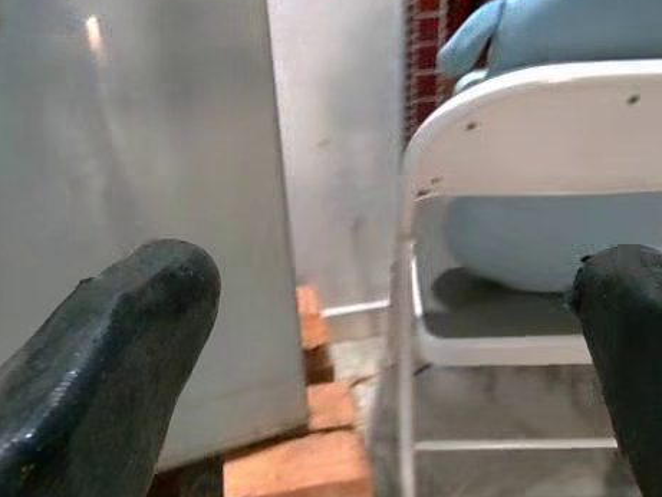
If you measured from the camera, how much farther would the point at (480, 260) be than the point at (145, 155)? Report lengths in metres. Answer in a sentence. Answer: Taking the point at (145, 155) as the reference, the point at (480, 260) is farther away by 0.194 meters.
If you measured from the camera, how much farther would the point at (397, 364) be than the point at (534, 72)? Report lengths in metres. Answer in a sentence. Answer: Taking the point at (534, 72) as the reference, the point at (397, 364) is farther away by 0.194 meters.
If you measured from the camera, how much farther would the point at (474, 249) be than the point at (135, 453)? Report lengths in metres. Answer in a sentence. Answer: Taking the point at (135, 453) as the reference, the point at (474, 249) is farther away by 0.691 meters.
